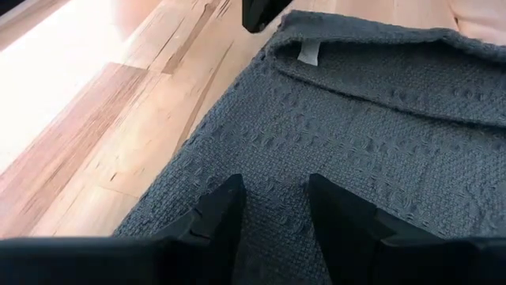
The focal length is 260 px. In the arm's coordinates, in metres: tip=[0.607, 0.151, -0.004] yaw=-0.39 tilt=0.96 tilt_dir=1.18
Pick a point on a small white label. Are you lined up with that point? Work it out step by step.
Small white label: pixel (310, 48)
Where the gripper would land if lowered straight down: (278, 191)
Error right in the picture ~ 0.022 m
Error up in the picture ~ 0.083 m
Picture right, in the arm's axes = (cos(yaw), sin(yaw)) = (cos(-0.39), sin(-0.39)) = (0.925, -0.380)
Picture up, in the arm's axes = (-sin(yaw), cos(yaw)) = (0.380, 0.925)
Move = error right * picture right + error up * picture up = 0.022 * (0.925, -0.380) + 0.083 * (0.380, 0.925) = (0.052, 0.068) m
Goal = tip + move = (0.607, 0.151) + (0.052, 0.068) = (0.659, 0.219) m
Distance to move = sqrt(0.052**2 + 0.068**2) = 0.086 m
Lined up (within 0.02 m)? 0.086 >= 0.02, so no
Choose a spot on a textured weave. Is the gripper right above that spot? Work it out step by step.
Textured weave: pixel (382, 119)
Where the gripper would land if lowered straight down: (278, 191)
Error right in the picture ~ 0.053 m
Error up in the picture ~ 0.036 m
Picture right, in the arm's axes = (cos(yaw), sin(yaw)) = (cos(-0.39), sin(-0.39)) = (0.925, -0.380)
Picture up, in the arm's axes = (-sin(yaw), cos(yaw)) = (0.380, 0.925)
Move = error right * picture right + error up * picture up = 0.053 * (0.925, -0.380) + 0.036 * (0.380, 0.925) = (0.063, 0.013) m
Goal = tip + move = (0.607, 0.151) + (0.063, 0.013) = (0.670, 0.164) m
Distance to move = sqrt(0.063**2 + 0.013**2) = 0.064 m
Lined up (within 0.02 m)? 0.064 >= 0.02, so no
